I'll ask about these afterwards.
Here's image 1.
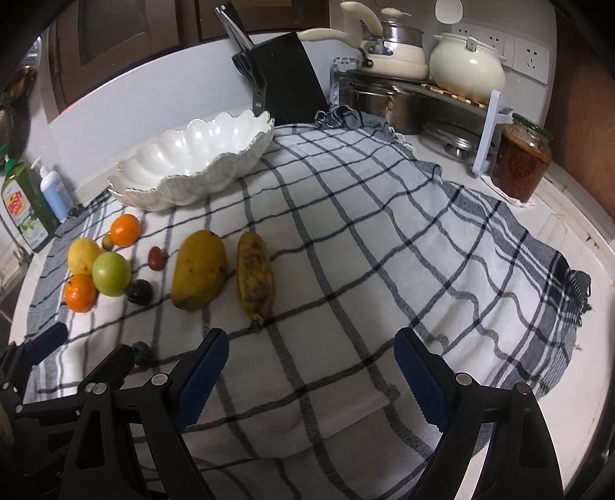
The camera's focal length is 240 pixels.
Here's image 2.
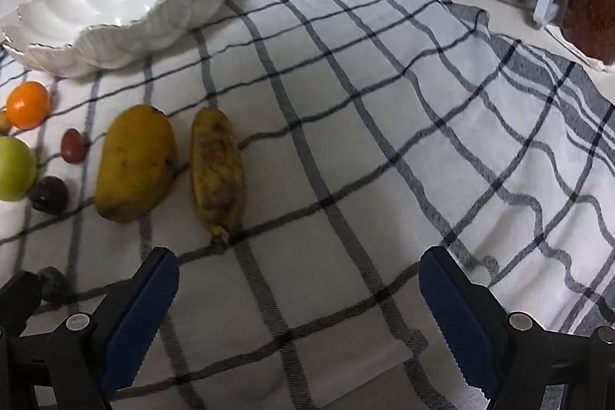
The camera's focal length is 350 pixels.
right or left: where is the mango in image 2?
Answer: Left.
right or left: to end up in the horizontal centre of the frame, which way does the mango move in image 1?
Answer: Right.
